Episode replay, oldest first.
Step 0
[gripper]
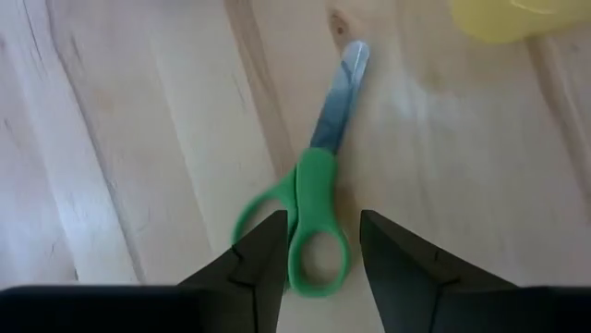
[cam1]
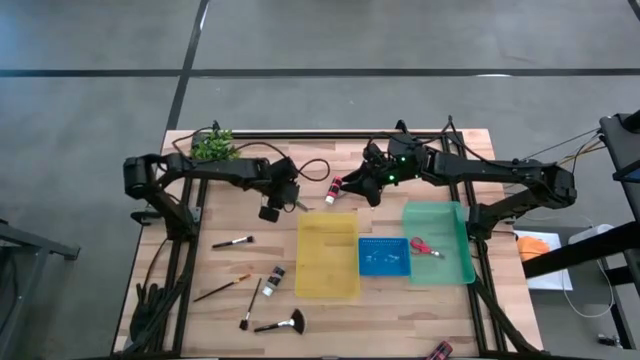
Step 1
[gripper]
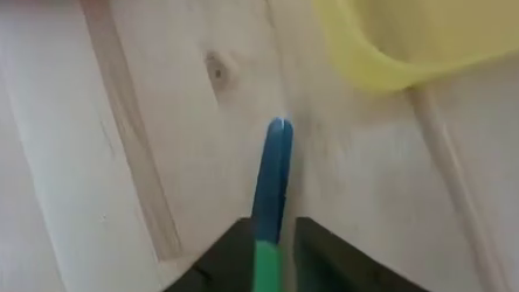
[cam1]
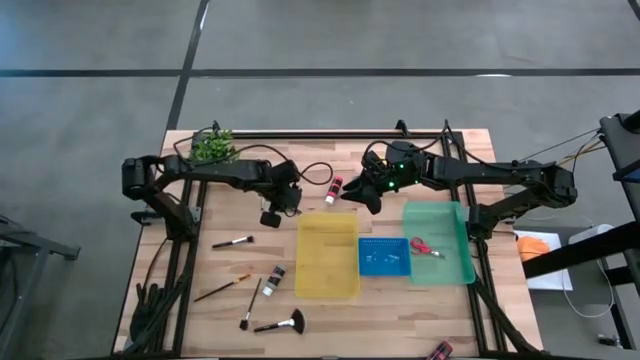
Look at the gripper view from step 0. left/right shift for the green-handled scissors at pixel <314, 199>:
0.003 meters left
